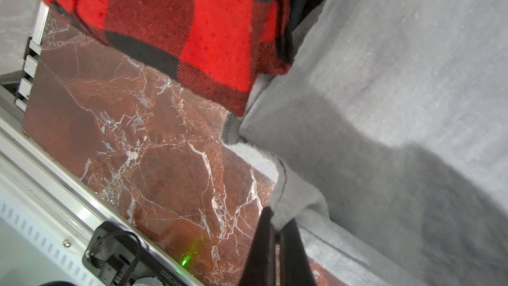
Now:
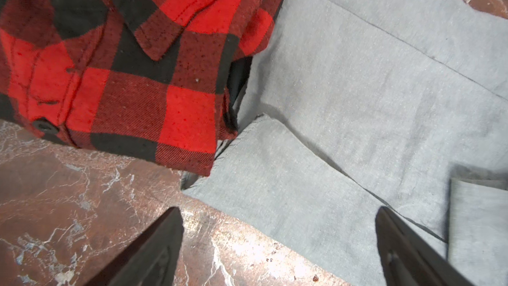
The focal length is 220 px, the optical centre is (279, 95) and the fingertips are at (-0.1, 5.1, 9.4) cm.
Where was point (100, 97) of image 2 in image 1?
out of view
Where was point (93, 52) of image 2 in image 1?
out of view
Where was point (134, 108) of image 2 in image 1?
[153, 5]
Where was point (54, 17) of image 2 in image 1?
out of view
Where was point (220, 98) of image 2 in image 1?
[261, 10]
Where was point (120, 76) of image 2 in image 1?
out of view
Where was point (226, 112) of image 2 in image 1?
[280, 35]
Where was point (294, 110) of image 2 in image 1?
[393, 62]
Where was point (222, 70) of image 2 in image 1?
out of view
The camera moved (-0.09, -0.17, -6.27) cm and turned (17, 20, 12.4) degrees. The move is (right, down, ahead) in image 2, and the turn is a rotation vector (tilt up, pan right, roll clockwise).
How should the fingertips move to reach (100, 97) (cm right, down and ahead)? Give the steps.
Same point in image 1: out of view, so can't triangulate
Depth by eye ~ 13.4 cm
Right of the camera = (x - centre x) * depth / focal length = (100 - 279) * 13.4 / 220 = -10.9 cm
Down from the camera = (y - centre y) * depth / focal length = (97 - 95) * 13.4 / 220 = 0.1 cm
Offset = (right, down, depth) - fingertips = (-10.9, 0.1, 13.4) - (-0.1, 5.1, 9.4) = (-10.8, -5.0, 4.0) cm
Would the fingertips close on that exact spot? no
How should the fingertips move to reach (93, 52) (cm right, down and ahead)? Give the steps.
Same point in image 1: out of view, so can't triangulate
Depth by eye ~ 13.2 cm
Right of the camera ~ -11.2 cm
Down from the camera ~ -2.4 cm
Offset = (right, down, depth) - fingertips = (-11.2, -2.4, 13.2) - (-0.1, 5.1, 9.4) = (-11.1, -7.5, 3.8) cm
Would the fingertips close on that exact spot? no
